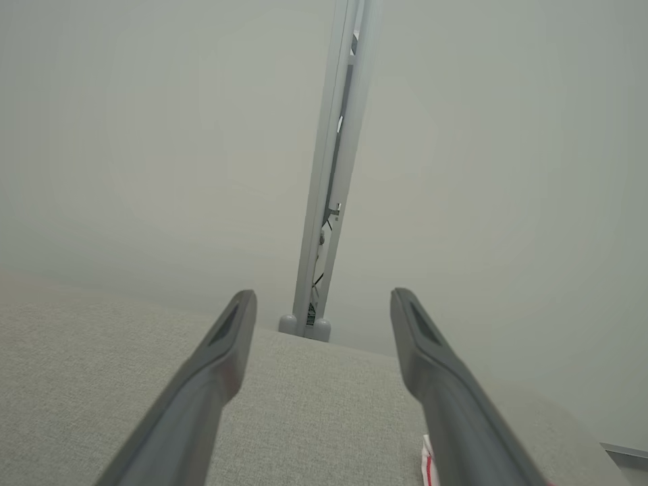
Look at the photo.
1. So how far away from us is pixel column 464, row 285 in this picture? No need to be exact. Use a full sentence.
Pixel column 464, row 285 lies at roughly 66 centimeters from the camera.
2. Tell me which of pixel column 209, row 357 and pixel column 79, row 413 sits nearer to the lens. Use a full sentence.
Of pixel column 209, row 357 and pixel column 79, row 413, the one in front from the camera's view is pixel column 209, row 357.
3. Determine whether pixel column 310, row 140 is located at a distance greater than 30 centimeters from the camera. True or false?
true
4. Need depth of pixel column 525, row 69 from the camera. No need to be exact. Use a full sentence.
The depth at pixel column 525, row 69 is 56 centimeters.
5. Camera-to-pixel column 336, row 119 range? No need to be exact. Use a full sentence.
The image puts pixel column 336, row 119 at a depth of 62 centimeters.
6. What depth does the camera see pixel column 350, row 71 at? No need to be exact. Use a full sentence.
From where the picture was taken, pixel column 350, row 71 is about 60 centimeters away.
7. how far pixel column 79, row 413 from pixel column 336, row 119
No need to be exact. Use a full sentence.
The real-world distance between pixel column 79, row 413 and pixel column 336, row 119 is approximately 56 centimeters.
